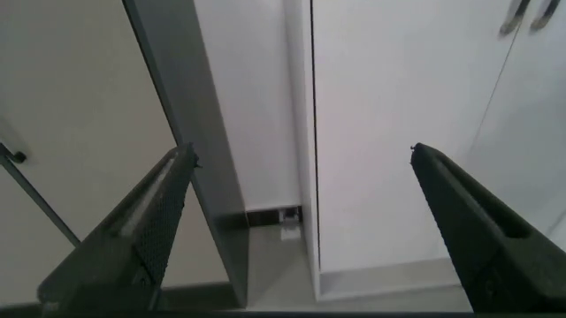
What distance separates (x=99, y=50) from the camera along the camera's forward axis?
0.822 ft

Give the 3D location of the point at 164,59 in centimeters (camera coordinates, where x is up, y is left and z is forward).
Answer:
(10.2, 11.6, 28.0)

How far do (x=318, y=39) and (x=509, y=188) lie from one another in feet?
1.149

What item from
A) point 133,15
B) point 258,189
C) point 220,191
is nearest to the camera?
point 133,15

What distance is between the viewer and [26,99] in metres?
0.275

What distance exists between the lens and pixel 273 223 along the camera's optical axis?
725mm

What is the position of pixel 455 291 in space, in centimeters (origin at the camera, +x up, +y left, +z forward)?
(-24.7, -33.4, 56.5)

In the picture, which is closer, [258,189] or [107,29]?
[107,29]

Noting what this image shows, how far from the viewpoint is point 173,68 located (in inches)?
11.91

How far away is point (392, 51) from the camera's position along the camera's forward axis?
273 millimetres

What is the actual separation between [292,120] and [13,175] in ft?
1.329

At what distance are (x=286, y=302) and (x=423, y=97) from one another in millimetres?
456

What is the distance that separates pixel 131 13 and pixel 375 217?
367 millimetres

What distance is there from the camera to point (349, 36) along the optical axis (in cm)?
26.2

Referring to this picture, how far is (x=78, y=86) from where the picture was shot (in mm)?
269

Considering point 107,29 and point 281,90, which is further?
point 281,90

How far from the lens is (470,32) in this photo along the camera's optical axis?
27.0 cm

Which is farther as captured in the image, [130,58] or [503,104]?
[503,104]

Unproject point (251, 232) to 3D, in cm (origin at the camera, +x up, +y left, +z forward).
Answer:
(-16.5, 7.7, 70.7)

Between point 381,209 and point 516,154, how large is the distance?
179 mm

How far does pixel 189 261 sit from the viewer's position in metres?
0.442

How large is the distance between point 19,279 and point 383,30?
61.5 cm

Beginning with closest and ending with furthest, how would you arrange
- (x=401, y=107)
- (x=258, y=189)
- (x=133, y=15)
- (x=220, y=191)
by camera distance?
(x=133, y=15) → (x=401, y=107) → (x=220, y=191) → (x=258, y=189)
